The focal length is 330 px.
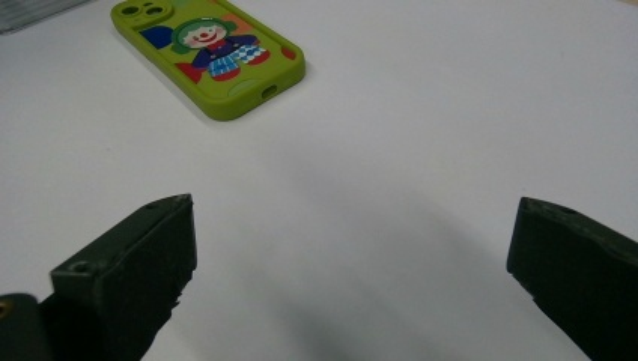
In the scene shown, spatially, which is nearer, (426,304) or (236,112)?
(426,304)

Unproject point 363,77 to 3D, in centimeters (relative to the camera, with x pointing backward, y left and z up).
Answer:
(-21.5, -2.9, 6.8)

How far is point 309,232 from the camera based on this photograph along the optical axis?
0.501 ft

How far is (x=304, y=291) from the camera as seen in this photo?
13.7 centimetres

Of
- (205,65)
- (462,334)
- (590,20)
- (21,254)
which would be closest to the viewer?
(462,334)

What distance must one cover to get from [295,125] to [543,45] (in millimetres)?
191

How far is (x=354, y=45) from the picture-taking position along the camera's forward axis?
0.236 m

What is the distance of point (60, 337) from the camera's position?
0.179 feet

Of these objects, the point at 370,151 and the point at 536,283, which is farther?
the point at 370,151

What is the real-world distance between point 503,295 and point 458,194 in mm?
50

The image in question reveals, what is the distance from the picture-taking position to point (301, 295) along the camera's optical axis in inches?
5.37

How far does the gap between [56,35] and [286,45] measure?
0.602 ft

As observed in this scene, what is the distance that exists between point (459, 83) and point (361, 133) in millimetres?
79

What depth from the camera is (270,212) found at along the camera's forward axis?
0.159 meters

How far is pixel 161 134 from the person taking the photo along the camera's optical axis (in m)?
0.189

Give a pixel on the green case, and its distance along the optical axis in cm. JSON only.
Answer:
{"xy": [209, 57], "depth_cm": 21.2}

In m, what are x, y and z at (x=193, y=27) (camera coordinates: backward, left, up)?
(-0.232, 0.090, 0.109)

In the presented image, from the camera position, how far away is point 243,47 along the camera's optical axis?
0.714 ft
